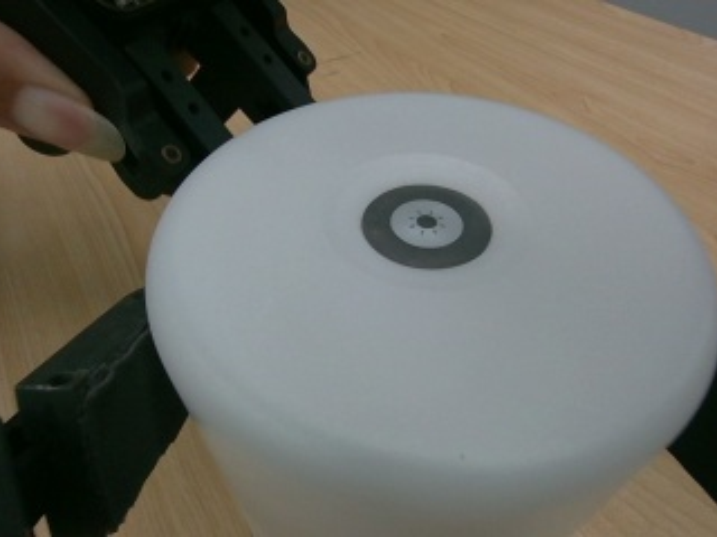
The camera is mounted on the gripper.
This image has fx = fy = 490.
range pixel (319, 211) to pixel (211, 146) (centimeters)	7.0
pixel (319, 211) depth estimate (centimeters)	7.2
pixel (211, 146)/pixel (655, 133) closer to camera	pixel (211, 146)
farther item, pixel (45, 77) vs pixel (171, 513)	pixel (171, 513)
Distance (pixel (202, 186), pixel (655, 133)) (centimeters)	32.2
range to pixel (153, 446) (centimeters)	7.4
